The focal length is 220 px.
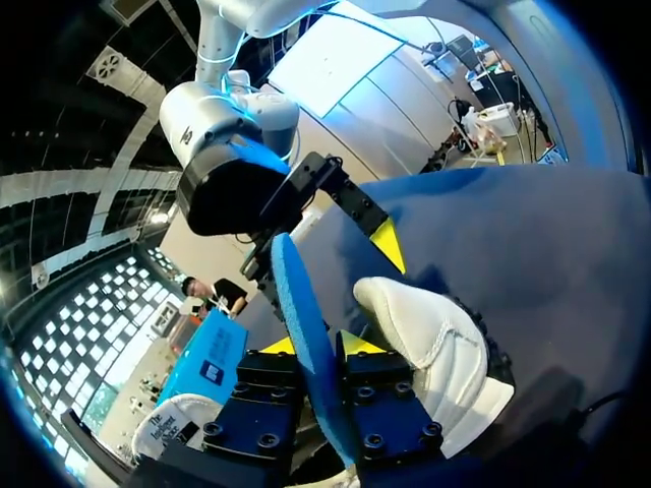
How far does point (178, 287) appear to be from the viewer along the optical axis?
5.307 metres

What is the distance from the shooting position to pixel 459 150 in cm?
182.8

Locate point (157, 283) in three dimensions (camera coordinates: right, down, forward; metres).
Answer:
(-5.123, 1.049, 5.103)

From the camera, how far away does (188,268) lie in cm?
229.0

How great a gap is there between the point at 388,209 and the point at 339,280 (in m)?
0.181

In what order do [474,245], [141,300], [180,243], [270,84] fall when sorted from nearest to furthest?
[474,245], [270,84], [180,243], [141,300]

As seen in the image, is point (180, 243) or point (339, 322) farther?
point (180, 243)

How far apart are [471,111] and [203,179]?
95.38 inches

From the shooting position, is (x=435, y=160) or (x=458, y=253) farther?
(x=435, y=160)

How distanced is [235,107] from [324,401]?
0.898 feet

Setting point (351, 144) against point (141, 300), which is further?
point (141, 300)

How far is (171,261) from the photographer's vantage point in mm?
2223

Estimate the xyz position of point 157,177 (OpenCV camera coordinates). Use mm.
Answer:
(-5061, -2180, 4815)

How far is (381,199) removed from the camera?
19.94 inches

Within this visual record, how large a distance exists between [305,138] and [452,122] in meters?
1.816

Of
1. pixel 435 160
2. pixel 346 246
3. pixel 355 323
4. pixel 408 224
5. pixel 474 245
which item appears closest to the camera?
pixel 474 245

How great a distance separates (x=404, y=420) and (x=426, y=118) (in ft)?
8.772

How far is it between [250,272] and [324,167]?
0.380 feet

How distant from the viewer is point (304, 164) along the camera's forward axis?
0.153 m

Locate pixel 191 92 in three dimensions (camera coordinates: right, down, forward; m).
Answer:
(-0.170, -0.203, 0.182)

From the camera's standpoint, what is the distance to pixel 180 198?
119mm

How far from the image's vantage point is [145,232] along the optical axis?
539.4cm

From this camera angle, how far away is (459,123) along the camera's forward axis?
1.645 metres
